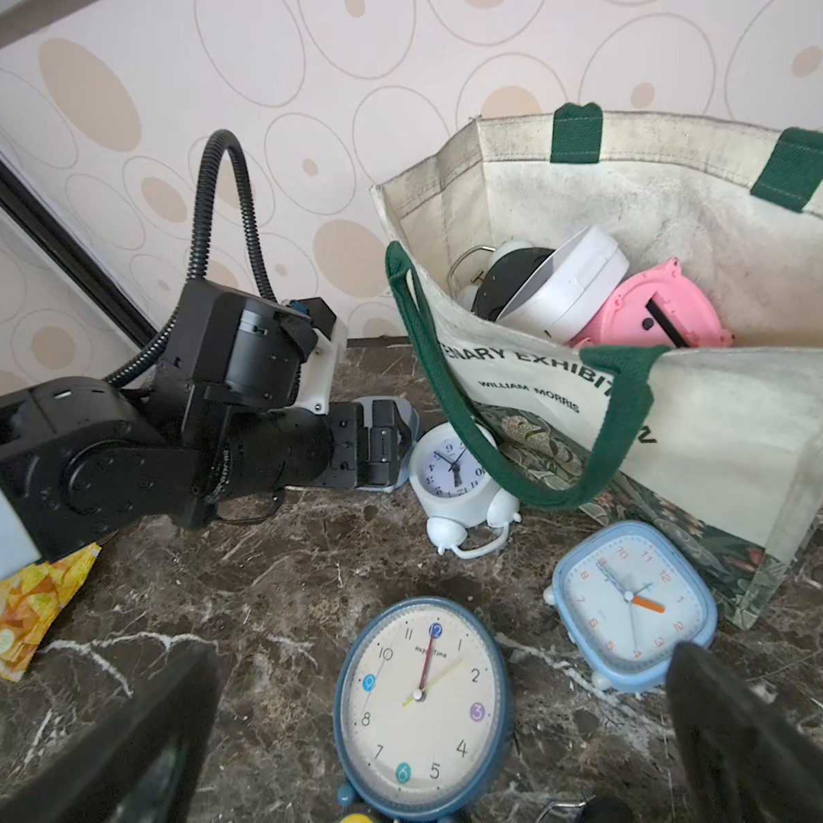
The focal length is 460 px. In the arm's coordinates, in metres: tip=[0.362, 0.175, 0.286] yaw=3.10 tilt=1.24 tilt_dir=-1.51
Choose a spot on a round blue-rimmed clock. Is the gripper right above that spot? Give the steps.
Round blue-rimmed clock: pixel (421, 704)
Spot straight below the gripper: (568, 808)
Error right in the picture ≈ -0.087 m
Error up in the picture ≈ 0.050 m
Picture right, in the arm's axes = (cos(yaw), sin(yaw)) = (cos(3.10), sin(3.10)) = (-0.999, 0.042)
Picture up, in the arm's axes = (-sin(yaw), cos(yaw)) = (-0.042, -0.999)
Move = error right × picture right + error up × picture up = -0.087 × (-0.999, 0.042) + 0.050 × (-0.042, -0.999) = (0.085, -0.054) m
Goal = tip + move = (0.362, 0.175) + (0.085, -0.054) = (0.447, 0.121) m
Length of the move = √(0.085² + (-0.054)²) = 0.101 m
Lined up (within 0.02 m)? 0.101 ≥ 0.02, so no
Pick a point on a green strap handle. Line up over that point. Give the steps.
Green strap handle: pixel (622, 384)
Spot straight below the gripper: (568, 808)
Error right in the picture ≈ 0.064 m
Error up in the picture ≈ 0.116 m
Picture right, in the arm's axes = (cos(yaw), sin(yaw)) = (cos(3.10), sin(3.10)) = (-0.999, 0.042)
Picture up, in the arm's axes = (-sin(yaw), cos(yaw)) = (-0.042, -0.999)
Move = error right × picture right + error up × picture up = 0.064 × (-0.999, 0.042) + 0.116 × (-0.042, -0.999) = (-0.069, -0.113) m
Goal = tip + move = (0.362, 0.175) + (-0.069, -0.113) = (0.293, 0.062) m
Length of the move = √((-0.069)² + (-0.113)²) = 0.132 m
Lined up before moving (within 0.02 m)? 0.132 ≥ 0.02, so no
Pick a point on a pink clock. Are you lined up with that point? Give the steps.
Pink clock: pixel (659, 314)
Spot straight below the gripper: (568, 808)
Error right in the picture ≈ 0.122 m
Error up in the picture ≈ 0.248 m
Picture right, in the arm's axes = (cos(yaw), sin(yaw)) = (cos(3.10), sin(3.10)) = (-0.999, 0.042)
Picture up, in the arm's axes = (-sin(yaw), cos(yaw)) = (-0.042, -0.999)
Move = error right × picture right + error up × picture up = 0.122 × (-0.999, 0.042) + 0.248 × (-0.042, -0.999) = (-0.132, -0.243) m
Goal = tip + move = (0.362, 0.175) + (-0.132, -0.243) = (0.230, -0.068) m
Length of the move = √((-0.132)² + (-0.243)²) = 0.277 m
Lined up (within 0.02 m)? 0.277 ≥ 0.02, so no
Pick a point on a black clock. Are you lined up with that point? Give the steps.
Black clock: pixel (508, 284)
Spot straight below the gripper: (568, 808)
Error right in the picture ≈ 0.019 m, after correcting for the viewing angle (in raw pixels, the point is left of the landing spot)
Error up in the picture ≈ 0.326 m
Picture right, in the arm's axes = (cos(yaw), sin(yaw)) = (cos(3.10), sin(3.10)) = (-0.999, 0.042)
Picture up, in the arm's axes = (-sin(yaw), cos(yaw)) = (-0.042, -0.999)
Move = error right × picture right + error up × picture up = 0.019 × (-0.999, 0.042) + 0.326 × (-0.042, -0.999) = (-0.033, -0.325) m
Goal = tip + move = (0.362, 0.175) + (-0.033, -0.325) = (0.329, -0.150) m
Length of the move = √((-0.033)² + (-0.325)²) = 0.327 m
Lined up (within 0.02 m)? 0.327 ≥ 0.02, so no
